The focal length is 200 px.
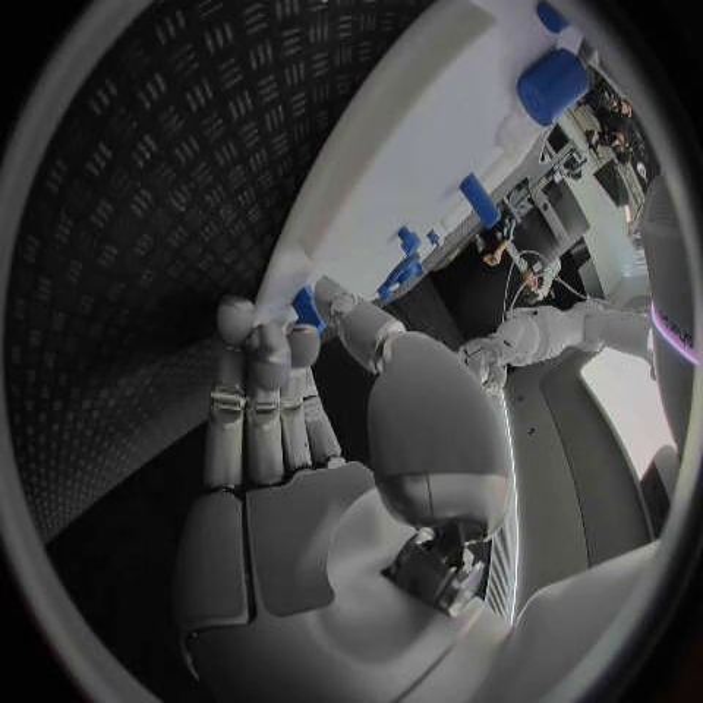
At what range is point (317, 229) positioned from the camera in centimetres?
7.2

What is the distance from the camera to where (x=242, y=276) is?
0.09 metres

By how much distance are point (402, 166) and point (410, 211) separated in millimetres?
47

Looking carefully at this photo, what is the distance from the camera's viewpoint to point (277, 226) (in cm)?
7.8

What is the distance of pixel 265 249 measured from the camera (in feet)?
0.27

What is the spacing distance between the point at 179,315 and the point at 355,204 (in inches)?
3.34

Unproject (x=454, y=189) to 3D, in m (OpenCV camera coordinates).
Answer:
(0.087, -0.103, 0.123)

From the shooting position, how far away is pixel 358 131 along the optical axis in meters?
0.05

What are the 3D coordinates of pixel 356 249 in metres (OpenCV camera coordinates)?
(0.006, -0.043, 0.101)

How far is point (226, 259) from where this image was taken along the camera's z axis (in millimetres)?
71

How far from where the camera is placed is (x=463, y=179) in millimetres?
114

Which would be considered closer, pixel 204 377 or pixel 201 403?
pixel 204 377

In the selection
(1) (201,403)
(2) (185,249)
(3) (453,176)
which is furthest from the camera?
(1) (201,403)

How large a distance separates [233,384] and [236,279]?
0.131 ft

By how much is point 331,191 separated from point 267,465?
0.10 m

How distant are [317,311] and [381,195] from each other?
0.07 metres

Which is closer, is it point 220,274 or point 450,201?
point 220,274

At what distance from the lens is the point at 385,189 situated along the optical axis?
2.80 inches

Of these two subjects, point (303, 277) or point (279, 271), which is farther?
point (303, 277)

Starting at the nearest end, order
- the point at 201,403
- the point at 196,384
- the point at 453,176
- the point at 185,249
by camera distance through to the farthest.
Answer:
the point at 185,249
the point at 453,176
the point at 196,384
the point at 201,403

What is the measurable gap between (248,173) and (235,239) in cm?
2.3

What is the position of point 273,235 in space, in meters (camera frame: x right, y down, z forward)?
(-0.033, -0.042, 0.080)

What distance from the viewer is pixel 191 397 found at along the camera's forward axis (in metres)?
0.13
